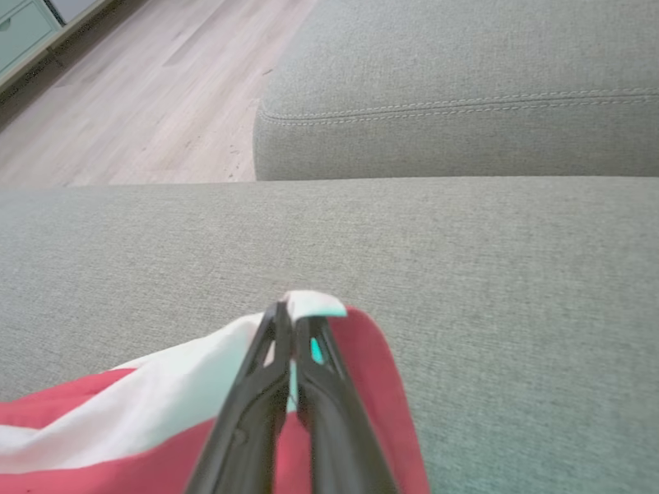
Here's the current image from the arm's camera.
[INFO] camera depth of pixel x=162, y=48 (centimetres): 176.3
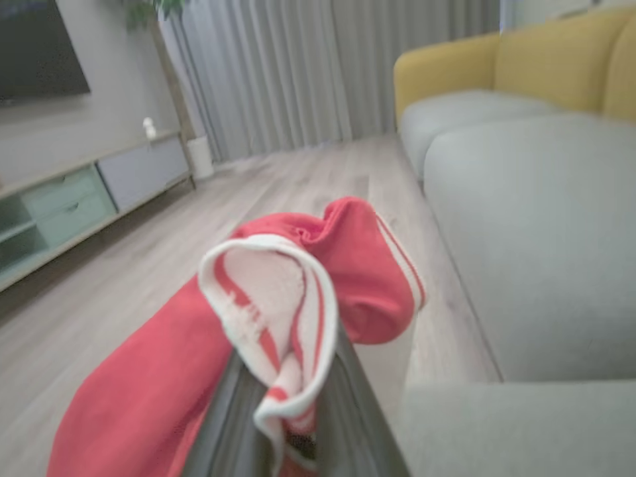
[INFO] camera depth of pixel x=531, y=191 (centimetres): 65.6
